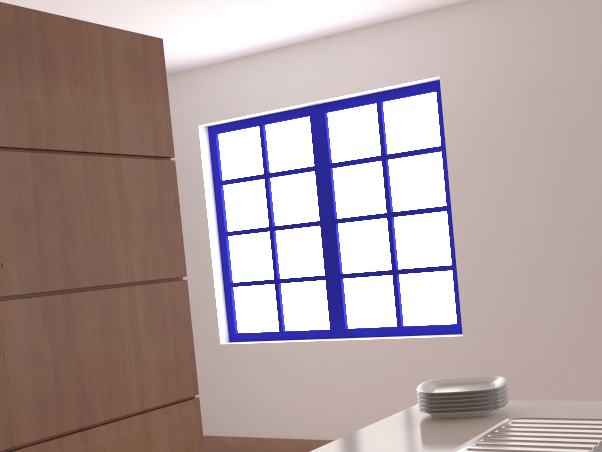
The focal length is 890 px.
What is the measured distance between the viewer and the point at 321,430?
212 inches

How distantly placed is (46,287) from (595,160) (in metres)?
2.97

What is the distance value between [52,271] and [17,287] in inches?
5.1

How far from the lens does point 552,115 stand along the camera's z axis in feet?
14.9

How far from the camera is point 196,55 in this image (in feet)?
17.9

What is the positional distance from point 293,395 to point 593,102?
8.14 feet

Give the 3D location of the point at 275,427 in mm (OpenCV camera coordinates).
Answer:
(-163, 1279, 5564)

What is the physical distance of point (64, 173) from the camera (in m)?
2.59

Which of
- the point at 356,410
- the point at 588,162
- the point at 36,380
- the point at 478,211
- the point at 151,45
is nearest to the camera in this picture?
the point at 36,380

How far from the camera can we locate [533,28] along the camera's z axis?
4600 mm

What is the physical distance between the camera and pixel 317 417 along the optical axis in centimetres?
539

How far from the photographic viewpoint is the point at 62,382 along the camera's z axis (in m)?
2.50

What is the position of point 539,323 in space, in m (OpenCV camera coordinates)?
(1.25, 0.51, 4.61)

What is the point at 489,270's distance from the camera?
476 cm

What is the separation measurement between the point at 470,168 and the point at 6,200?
2.95 meters

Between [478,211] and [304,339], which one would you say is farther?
[304,339]

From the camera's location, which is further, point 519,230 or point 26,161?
point 519,230

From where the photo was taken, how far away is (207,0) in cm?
435

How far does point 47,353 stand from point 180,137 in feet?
11.8

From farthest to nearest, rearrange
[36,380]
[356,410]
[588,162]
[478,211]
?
[356,410] > [478,211] > [588,162] > [36,380]

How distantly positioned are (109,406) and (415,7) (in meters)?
3.01

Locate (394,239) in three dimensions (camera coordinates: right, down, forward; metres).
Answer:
(0.55, 0.08, 5.19)

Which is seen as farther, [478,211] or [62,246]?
[478,211]
